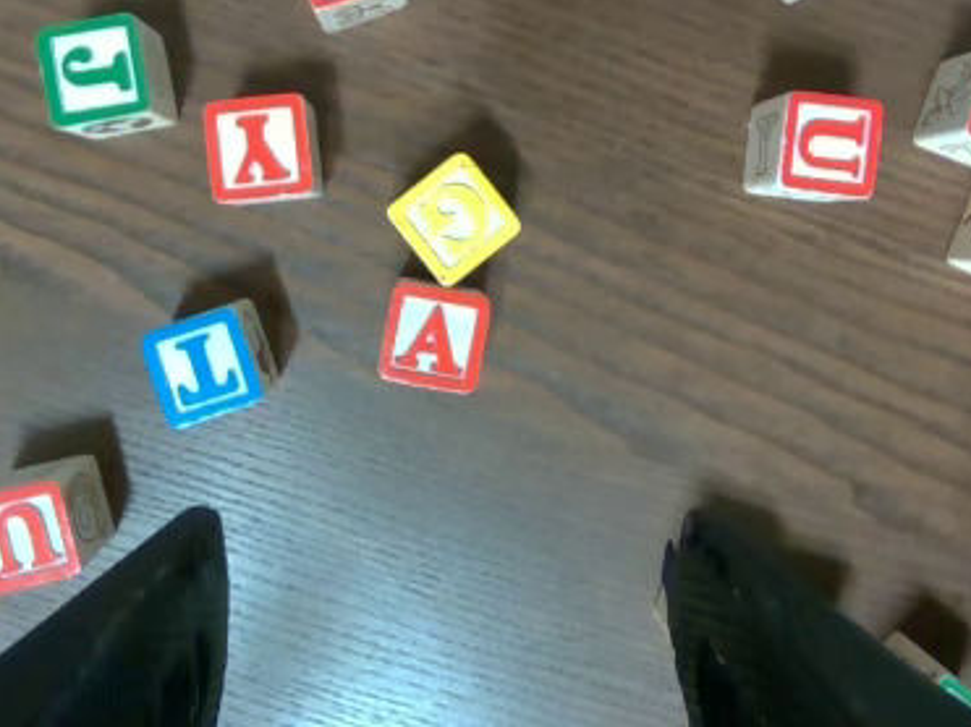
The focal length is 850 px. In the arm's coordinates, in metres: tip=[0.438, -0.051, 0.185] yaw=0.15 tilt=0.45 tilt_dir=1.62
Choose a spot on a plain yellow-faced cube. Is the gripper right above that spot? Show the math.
Plain yellow-faced cube: at (451, 215)
Going straight down, the gripper lands at: (412, 364)
Error right in the image: about 0.011 m
Error up in the image: about 0.045 m
Image right, in the arm's axes = (cos(yaw), sin(yaw)) = (cos(0.15), sin(0.15)) = (0.989, 0.149)
Image up, in the arm's axes = (-sin(yaw), cos(yaw)) = (-0.149, 0.989)
Move = error right * image right + error up * image up = 0.011 * (0.989, 0.149) + 0.045 * (-0.149, 0.989) = (0.004, 0.046) m
New position = tip + move = (0.438, -0.051) + (0.004, 0.046) = (0.442, -0.005) m
Length of the move = sqrt(0.004^2 + 0.046^2) = 0.046 m
Lined up (within 0.02 m)? 0.046 >= 0.02, so no
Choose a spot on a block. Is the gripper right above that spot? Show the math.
Block: at (108, 84)
Going straight down, the gripper lands at: (412, 364)
Error right in the image: about -0.092 m
Error up in the image: about 0.082 m
Image right, in the arm's axes = (cos(yaw), sin(yaw)) = (cos(0.15), sin(0.15)) = (0.989, 0.149)
Image up, in the arm's axes = (-sin(yaw), cos(yaw)) = (-0.149, 0.989)
Move = error right * image right + error up * image up = -0.092 * (0.989, 0.149) + 0.082 * (-0.149, 0.989) = (-0.103, 0.067) m
New position = tip + move = (0.438, -0.051) + (-0.103, 0.067) = (0.335, 0.016) m
Length of the move = sqrt((-0.103)^2 + 0.067^2) = 0.123 m
Lined up (within 0.02 m)? 0.123 >= 0.02, so no
